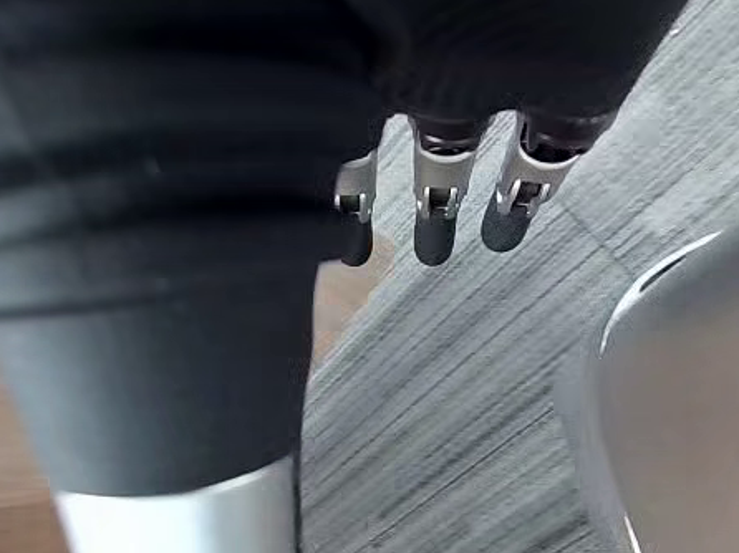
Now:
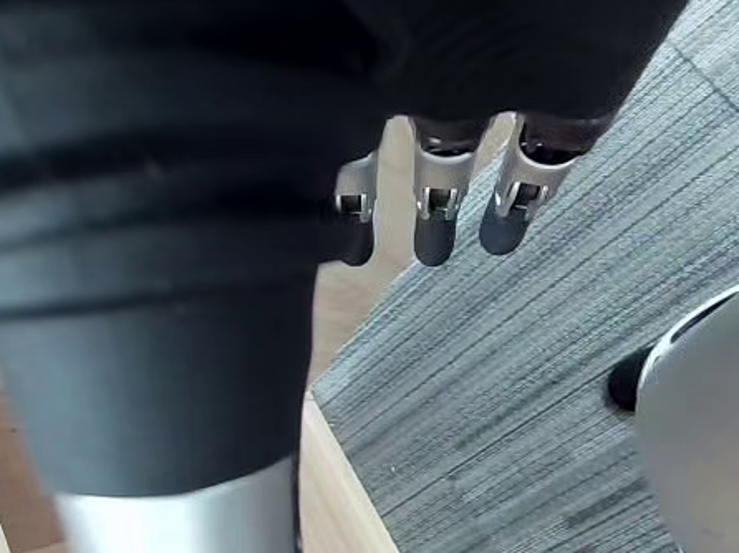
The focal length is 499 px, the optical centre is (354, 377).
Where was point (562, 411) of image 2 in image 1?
[462, 486]
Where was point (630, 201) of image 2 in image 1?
[503, 305]
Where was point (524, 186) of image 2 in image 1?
on the gripper
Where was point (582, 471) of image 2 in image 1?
[480, 540]
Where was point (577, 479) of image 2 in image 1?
[476, 548]
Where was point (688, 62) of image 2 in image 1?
hidden
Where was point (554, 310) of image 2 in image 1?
[450, 397]
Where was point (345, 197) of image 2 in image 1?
on the gripper
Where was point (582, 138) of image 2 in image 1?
on the gripper
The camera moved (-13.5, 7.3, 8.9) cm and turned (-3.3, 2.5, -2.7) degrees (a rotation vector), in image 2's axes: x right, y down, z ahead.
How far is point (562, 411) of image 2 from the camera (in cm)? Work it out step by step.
Same point in image 1: (462, 486)
Lens distortion: small
Corrected for the turn = (462, 486) rotated by (3.3, -2.5, 2.7) degrees = (434, 460)
Parallax in x = 434 − 562 = -128 px
Pixels from centre = 434 − 354 = 80 px
Depth = (focal length × move right − pixels from centre × move ahead) ÷ parallax = (499 × (-13.5) − 80 × 8.9) ÷ (-128) = (-6736.5 − 712) ÷ (-128) = -7448.5 ÷ (-128) = 58.2 cm
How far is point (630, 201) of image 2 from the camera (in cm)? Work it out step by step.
Same point in image 1: (503, 305)
Lens distortion: small
Corrected for the turn = (503, 305) rotated by (3.3, -2.5, 2.7) degrees = (485, 283)
Parallax in x = 485 − 630 = -145 px
Pixels from centre = 485 − 354 = 131 px
Depth = (focal length × move right − pixels from centre × move ahead) ÷ parallax = (499 × (-13.5) − 131 × 8.9) ÷ (-145) = (-6736.5 − 1165.9) ÷ (-145) = -7902.4 ÷ (-145) = 54.5 cm
